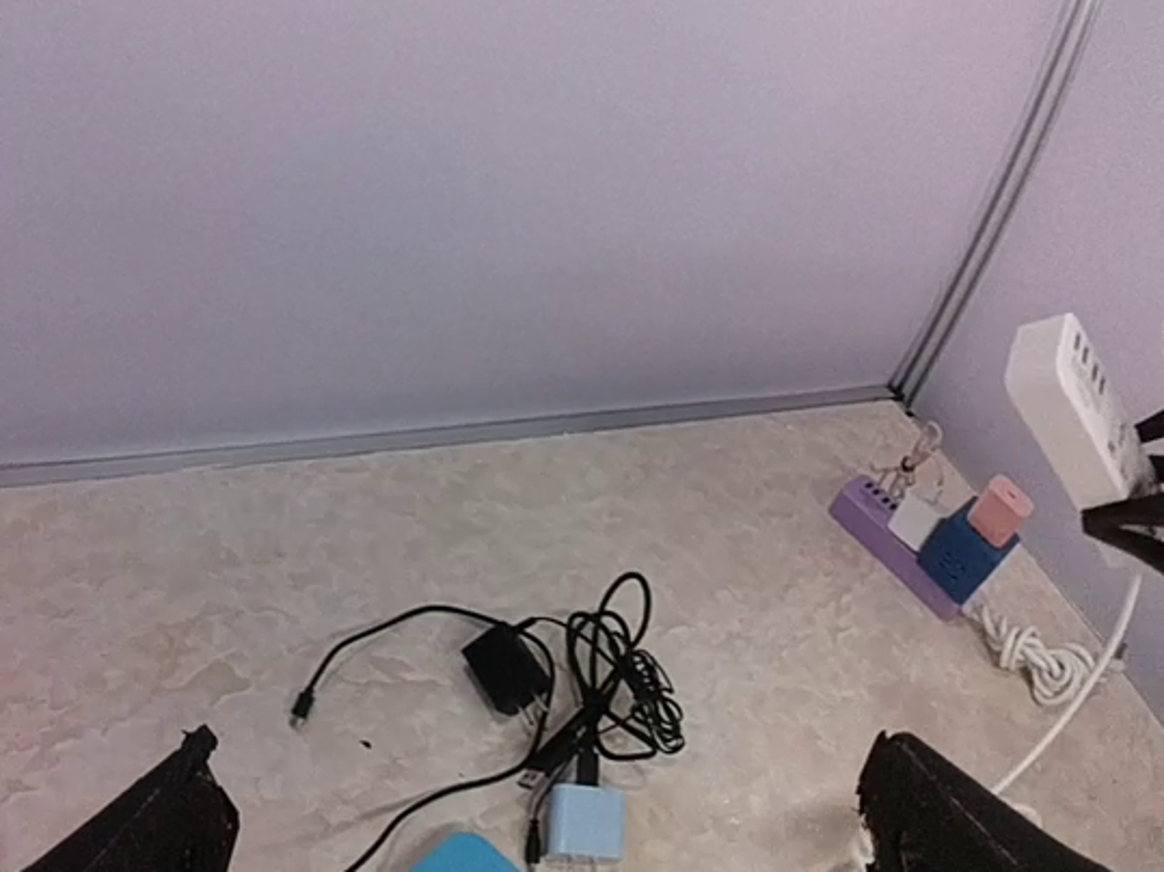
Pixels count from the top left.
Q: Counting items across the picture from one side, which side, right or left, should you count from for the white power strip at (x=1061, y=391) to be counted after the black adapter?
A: Left
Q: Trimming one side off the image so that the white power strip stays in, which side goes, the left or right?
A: Left
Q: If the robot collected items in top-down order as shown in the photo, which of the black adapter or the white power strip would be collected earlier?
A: The white power strip
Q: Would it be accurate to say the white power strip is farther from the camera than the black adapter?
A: No
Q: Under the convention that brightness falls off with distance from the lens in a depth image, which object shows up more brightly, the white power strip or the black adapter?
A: The white power strip
